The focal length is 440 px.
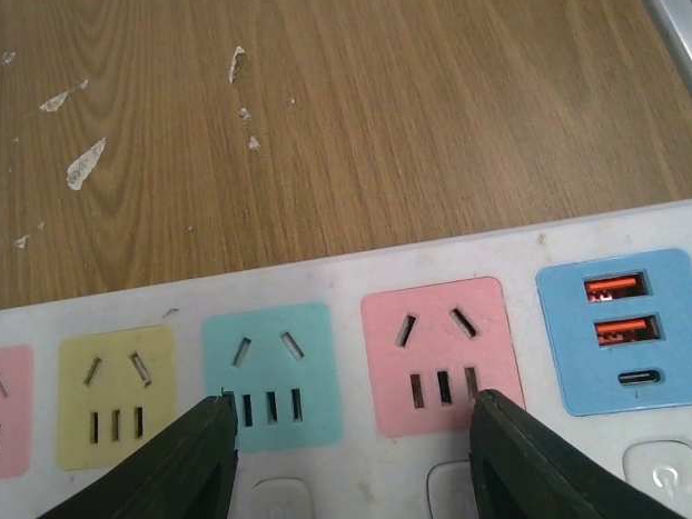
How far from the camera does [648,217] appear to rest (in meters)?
0.099

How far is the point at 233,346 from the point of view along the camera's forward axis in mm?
110

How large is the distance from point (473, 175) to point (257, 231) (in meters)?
0.074

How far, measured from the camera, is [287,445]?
102 millimetres

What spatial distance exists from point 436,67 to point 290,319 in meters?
0.103

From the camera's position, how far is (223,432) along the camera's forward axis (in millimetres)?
75

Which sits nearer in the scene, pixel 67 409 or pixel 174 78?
pixel 67 409

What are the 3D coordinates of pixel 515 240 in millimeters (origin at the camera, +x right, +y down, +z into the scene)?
(40, -4, 103)

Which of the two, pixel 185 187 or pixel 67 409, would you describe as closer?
pixel 67 409

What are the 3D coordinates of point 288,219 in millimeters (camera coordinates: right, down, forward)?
(-19, -13, 148)

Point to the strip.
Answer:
(461, 261)

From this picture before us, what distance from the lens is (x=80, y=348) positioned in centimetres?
11.7

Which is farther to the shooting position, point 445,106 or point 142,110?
point 142,110

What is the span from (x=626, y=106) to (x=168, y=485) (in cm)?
16.0

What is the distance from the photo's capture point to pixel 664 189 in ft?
0.427

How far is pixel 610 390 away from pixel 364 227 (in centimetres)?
8.2

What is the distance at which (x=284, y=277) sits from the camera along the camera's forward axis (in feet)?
0.366

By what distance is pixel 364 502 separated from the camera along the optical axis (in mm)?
96
